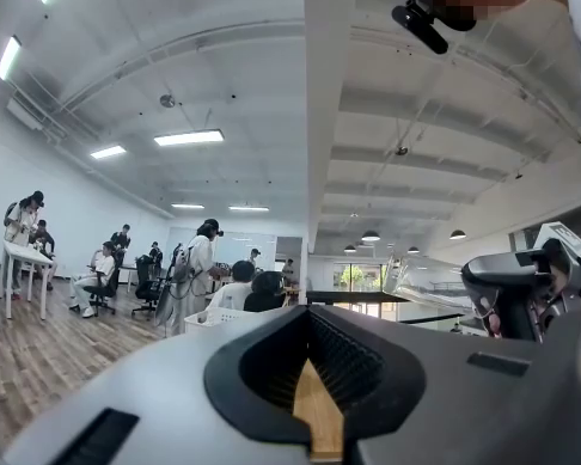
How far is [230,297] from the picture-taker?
1.29m

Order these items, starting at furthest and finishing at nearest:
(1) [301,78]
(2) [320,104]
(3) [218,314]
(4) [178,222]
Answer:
(4) [178,222] > (1) [301,78] > (2) [320,104] > (3) [218,314]

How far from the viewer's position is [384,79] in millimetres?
1806

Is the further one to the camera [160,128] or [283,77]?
[160,128]

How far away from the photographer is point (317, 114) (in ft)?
3.48

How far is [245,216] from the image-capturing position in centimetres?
616.9

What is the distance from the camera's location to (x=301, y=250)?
588.3cm

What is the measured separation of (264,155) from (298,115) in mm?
1450

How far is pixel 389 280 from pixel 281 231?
5857 mm

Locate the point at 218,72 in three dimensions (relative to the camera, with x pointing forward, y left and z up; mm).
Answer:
(1943, 1087, 2233)

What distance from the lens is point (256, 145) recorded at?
3.61m

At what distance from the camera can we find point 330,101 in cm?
94.1

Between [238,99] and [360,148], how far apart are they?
8.616 feet

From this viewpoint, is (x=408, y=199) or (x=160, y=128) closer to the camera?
(x=160, y=128)

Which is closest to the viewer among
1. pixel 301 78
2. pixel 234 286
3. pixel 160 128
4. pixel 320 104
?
pixel 320 104

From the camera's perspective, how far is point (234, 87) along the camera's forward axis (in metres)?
2.23

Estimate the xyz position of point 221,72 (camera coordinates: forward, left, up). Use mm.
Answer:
(1943, 1031, 2225)

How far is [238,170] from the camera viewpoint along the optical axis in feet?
15.28

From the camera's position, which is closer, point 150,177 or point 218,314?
point 218,314

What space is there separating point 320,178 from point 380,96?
177.5 cm

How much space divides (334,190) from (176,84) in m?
4.41

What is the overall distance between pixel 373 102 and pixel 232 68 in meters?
2.16

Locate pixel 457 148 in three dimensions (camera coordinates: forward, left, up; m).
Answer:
(2.800, -3.683, 1.817)
